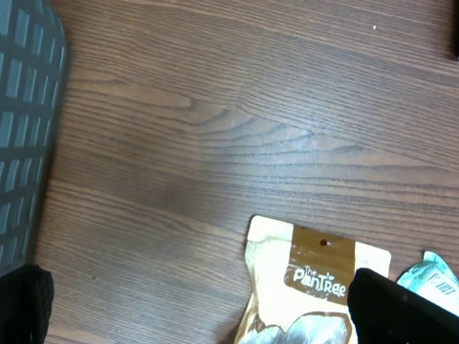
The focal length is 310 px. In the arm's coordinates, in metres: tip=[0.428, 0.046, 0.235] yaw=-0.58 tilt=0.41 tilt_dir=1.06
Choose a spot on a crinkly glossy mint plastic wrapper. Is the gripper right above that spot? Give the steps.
Crinkly glossy mint plastic wrapper: at (429, 278)
Where the gripper would land: (202, 193)
Offset right in the image ≈ 0.239 m
Offset up in the image ≈ -0.084 m
Image right, in the arm's axes = (cos(yaw), sin(yaw)) = (cos(-0.58), sin(-0.58)) = (0.836, -0.548)
Image up, in the arm's axes = (-sin(yaw), cos(yaw)) = (0.548, 0.836)
Move = offset right · image right + offset up · image up = 0.239 · (0.836, -0.548) + (-0.084) · (0.548, 0.836) = (0.154, -0.201) m
New position = tip + move = (0.428, 0.046) + (0.154, -0.201) = (0.582, -0.155) m
Distance to move = √(0.154² + (-0.201)²) = 0.253 m
Lined up (within 0.02 m)? 0.253 ≥ 0.02, so no
